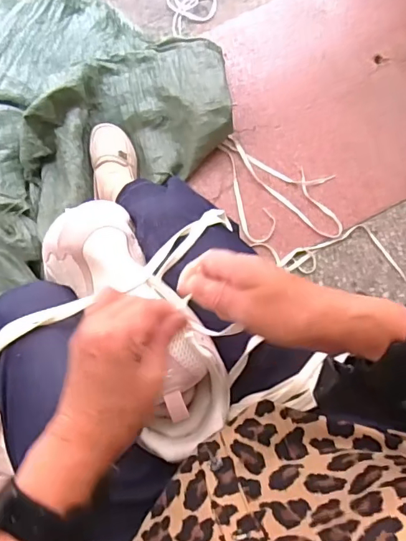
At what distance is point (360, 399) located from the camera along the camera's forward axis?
0.339 m

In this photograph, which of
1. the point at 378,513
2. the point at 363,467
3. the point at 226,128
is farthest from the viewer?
the point at 226,128

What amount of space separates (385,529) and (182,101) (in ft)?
2.575

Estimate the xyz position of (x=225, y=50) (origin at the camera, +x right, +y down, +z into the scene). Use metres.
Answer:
(0.047, -0.460, 0.989)

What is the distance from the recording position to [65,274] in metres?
0.480

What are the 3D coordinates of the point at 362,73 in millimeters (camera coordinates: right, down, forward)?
(333, -413, 999)

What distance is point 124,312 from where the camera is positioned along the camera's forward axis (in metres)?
0.309

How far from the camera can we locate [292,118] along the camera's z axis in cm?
96.9

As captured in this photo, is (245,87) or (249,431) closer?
(249,431)

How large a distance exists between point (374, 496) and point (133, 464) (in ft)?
0.703

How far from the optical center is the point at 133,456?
0.432m

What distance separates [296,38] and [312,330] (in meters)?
0.890

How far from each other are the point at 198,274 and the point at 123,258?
0.128m

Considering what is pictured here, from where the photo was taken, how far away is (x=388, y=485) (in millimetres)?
298

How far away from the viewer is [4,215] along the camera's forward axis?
830 mm

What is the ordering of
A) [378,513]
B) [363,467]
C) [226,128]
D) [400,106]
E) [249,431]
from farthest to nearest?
[400,106] → [226,128] → [249,431] → [363,467] → [378,513]

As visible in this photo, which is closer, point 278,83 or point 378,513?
point 378,513

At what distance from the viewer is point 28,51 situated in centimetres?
90.9

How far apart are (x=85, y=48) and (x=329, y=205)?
580 mm

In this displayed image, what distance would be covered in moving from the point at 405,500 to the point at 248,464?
0.134m

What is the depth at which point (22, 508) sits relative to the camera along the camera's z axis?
264 mm

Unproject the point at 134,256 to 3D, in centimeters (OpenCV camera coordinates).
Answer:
(-7.2, -1.4, 49.5)

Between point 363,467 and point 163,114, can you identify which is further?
point 163,114
